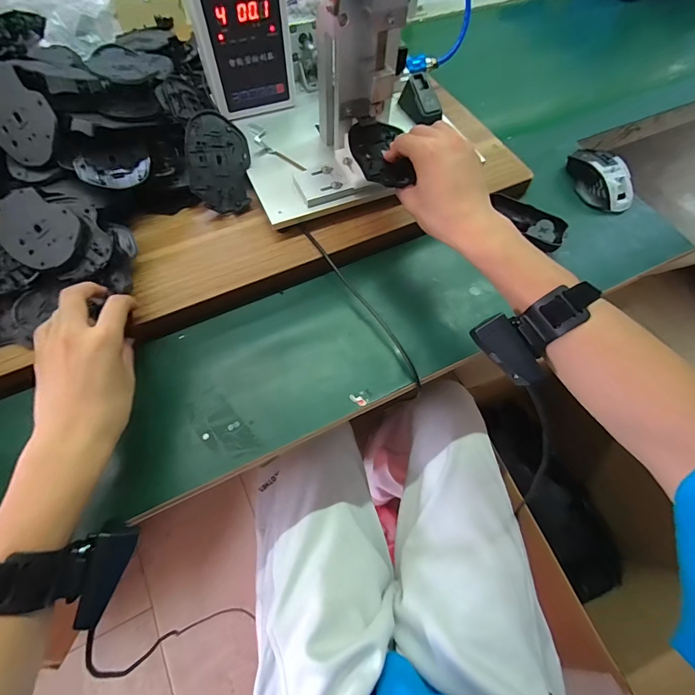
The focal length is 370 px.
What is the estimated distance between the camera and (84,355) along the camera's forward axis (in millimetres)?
300

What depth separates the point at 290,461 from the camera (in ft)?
1.753

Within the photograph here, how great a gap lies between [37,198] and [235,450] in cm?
35.2

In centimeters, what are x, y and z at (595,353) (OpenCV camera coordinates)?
(20.2, 0.5, 30.0)

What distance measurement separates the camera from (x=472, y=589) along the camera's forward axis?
0.434 meters

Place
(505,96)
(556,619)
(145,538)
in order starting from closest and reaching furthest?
(556,619) < (145,538) < (505,96)

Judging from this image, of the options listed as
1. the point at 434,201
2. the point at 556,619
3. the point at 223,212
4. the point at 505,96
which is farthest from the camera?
the point at 505,96

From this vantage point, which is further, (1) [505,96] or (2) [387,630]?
(1) [505,96]

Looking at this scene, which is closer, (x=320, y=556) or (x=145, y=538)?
(x=320, y=556)

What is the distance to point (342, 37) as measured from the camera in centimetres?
36.5

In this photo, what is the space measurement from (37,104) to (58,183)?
7.9 cm

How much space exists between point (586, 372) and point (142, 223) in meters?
0.511

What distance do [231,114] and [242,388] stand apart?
0.384 m

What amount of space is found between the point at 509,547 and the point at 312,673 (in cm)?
26.8

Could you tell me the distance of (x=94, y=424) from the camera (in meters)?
0.295

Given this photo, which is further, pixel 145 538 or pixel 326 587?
pixel 145 538

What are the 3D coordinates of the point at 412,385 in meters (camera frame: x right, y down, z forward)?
(0.072, 0.042, 0.407)

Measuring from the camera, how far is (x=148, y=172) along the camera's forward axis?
1.396 ft

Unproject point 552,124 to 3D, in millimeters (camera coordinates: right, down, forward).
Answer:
(750, -815, 1346)

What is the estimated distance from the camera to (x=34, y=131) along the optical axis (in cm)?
40.6

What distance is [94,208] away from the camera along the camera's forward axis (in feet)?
1.361

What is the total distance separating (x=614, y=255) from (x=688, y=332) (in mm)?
1422

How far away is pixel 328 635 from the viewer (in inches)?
15.45
